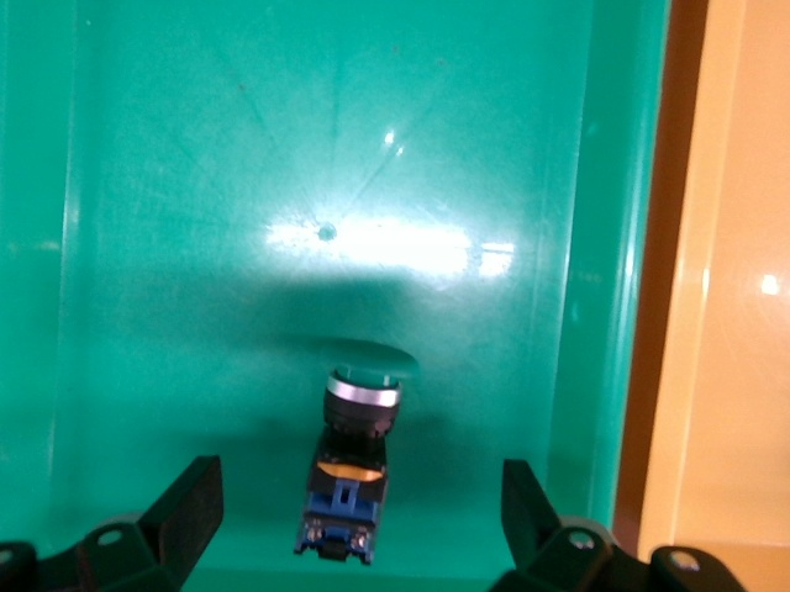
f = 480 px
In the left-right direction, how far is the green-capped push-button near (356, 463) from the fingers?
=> left 0.2in
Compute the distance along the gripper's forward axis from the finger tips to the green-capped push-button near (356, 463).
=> 0.5in
